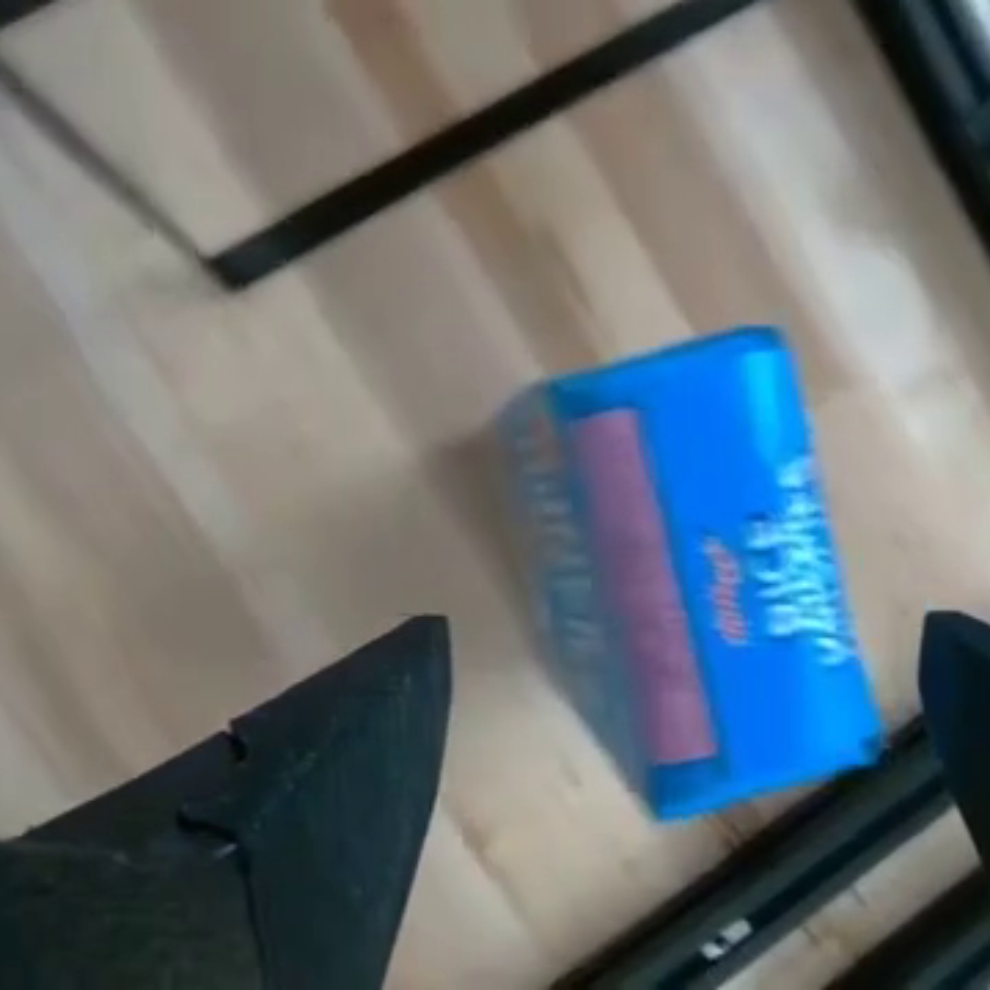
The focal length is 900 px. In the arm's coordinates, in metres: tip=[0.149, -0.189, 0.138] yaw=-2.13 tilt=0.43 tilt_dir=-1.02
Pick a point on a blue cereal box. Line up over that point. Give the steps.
Blue cereal box: pixel (708, 562)
Where the gripper would land: (649, 624)
Error right in the picture ~ 0.009 m
Error up in the picture ~ 0.009 m
Picture right, in the arm's axes = (cos(yaw), sin(yaw)) = (cos(-2.13), sin(-2.13)) = (-0.531, -0.848)
Picture up, in the arm's axes = (-sin(yaw), cos(yaw)) = (0.848, -0.531)
Move = error right * picture right + error up * picture up = 0.009 * (-0.531, -0.848) + 0.009 * (0.848, -0.531) = (0.003, -0.012) m
Target = tip + move = (0.149, -0.189) + (0.003, -0.012) = (0.152, -0.201) m
Length of the move = sqrt(0.003**2 + (-0.012)**2) = 0.012 m
Lined up already (within 0.02 m)? 0.012 < 0.02, so yes
